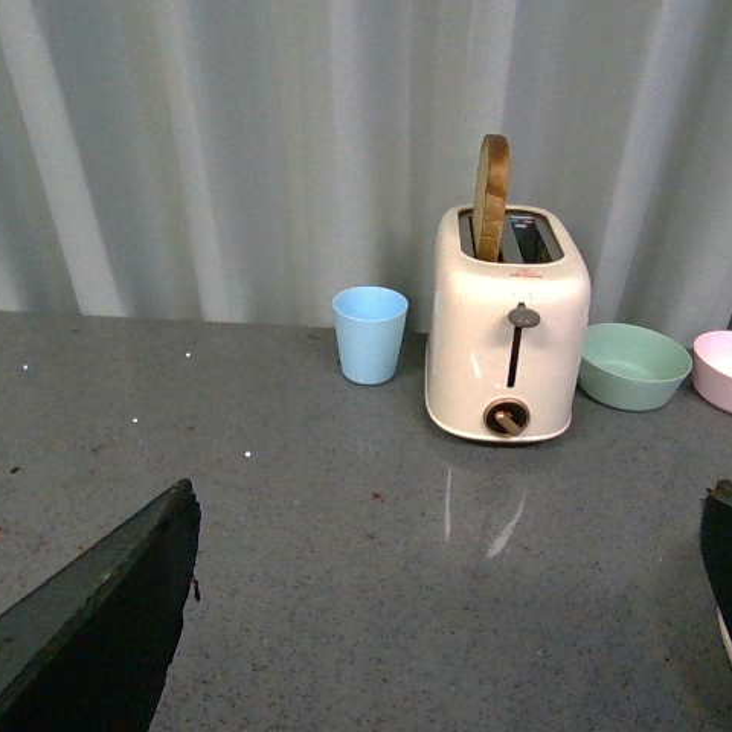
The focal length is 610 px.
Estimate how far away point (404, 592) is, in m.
0.42
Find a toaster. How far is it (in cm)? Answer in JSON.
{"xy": [510, 316], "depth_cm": 46.8}
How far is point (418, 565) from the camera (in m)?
0.44
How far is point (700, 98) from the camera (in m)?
0.61
